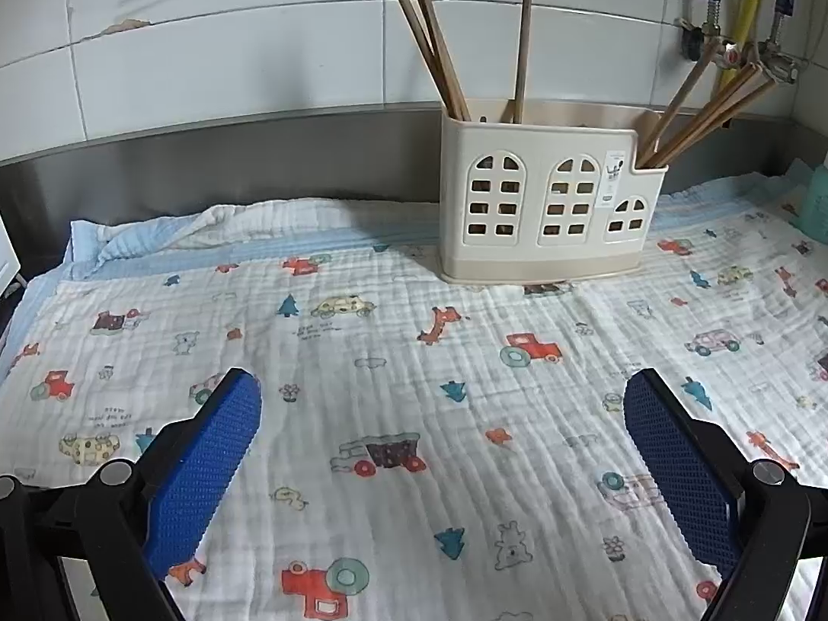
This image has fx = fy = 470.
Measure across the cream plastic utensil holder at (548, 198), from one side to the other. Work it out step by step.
Actual size ≈ 15.6 cm
Edge pixels: (553, 101), (553, 280)
Size in pixels = 280 − 101 = 179 px
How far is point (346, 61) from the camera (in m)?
0.431
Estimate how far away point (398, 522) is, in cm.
21.7
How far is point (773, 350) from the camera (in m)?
0.323
